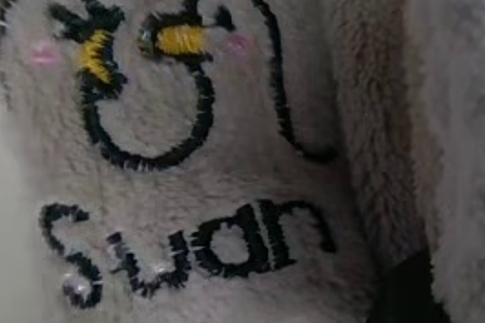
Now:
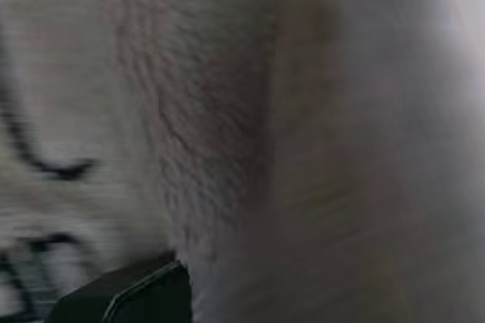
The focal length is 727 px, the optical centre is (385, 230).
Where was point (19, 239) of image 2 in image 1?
[264, 201]
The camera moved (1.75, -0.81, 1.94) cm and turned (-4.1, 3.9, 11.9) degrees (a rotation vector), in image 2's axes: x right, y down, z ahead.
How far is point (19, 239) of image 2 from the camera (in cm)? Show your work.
Match in image 1: (264, 201)
Lens distortion: small
Corrected for the turn = (264, 201) rotated by (4.1, -3.9, -11.9) degrees = (203, 180)
Shift in x = 203 - 19 = 184 px
Pixels from centre = 203 - 385 = -182 px
Depth = (focal length × move right - pixels from centre × move ahead) / shift = (727 × 1.75 - (-182) × 1.94) / 184 = (1272.25 - (-353.08)) / 184 = 1625.33 / 184 = 8.8 cm
